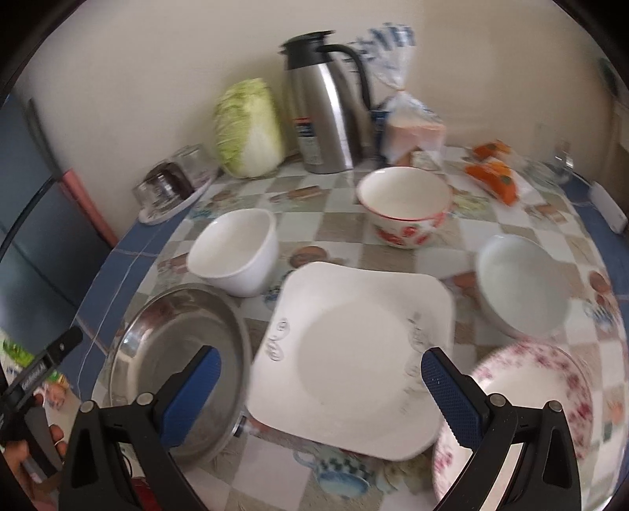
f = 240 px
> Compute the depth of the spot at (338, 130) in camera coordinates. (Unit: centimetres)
36.9 cm
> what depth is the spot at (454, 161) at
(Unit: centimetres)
38.2 cm
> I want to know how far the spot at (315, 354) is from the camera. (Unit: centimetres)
22.2 cm
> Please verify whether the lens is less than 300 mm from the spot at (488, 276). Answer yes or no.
yes
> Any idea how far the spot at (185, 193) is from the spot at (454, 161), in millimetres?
591 mm
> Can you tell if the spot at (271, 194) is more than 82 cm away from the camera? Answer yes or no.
no
